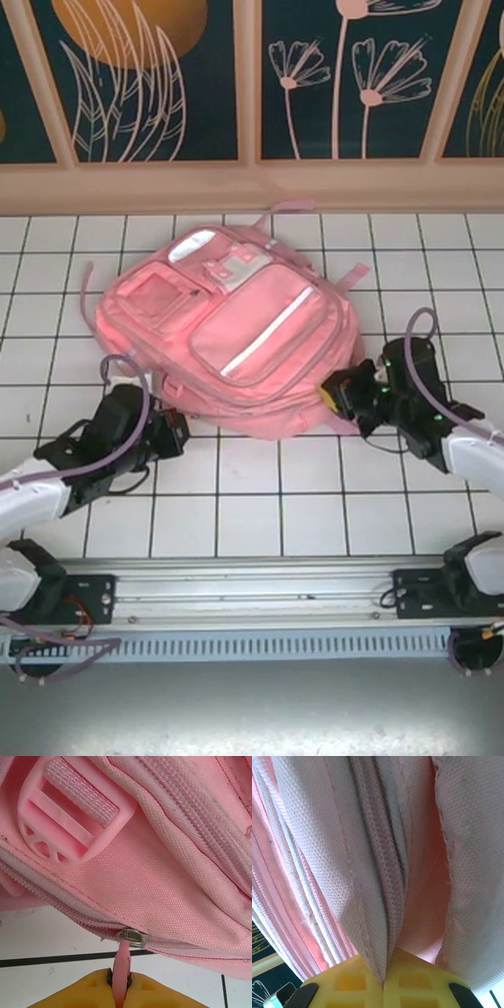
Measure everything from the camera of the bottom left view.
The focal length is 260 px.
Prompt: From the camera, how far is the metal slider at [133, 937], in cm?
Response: 8.3 cm.

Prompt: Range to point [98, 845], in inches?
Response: Around 2.7 in.

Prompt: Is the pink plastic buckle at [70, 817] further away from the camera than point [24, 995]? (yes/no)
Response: No.

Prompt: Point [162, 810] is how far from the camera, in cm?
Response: Maybe 7.2 cm.

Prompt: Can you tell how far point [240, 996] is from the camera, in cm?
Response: It's about 23.1 cm away.

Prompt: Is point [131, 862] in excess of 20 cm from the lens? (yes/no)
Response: No.

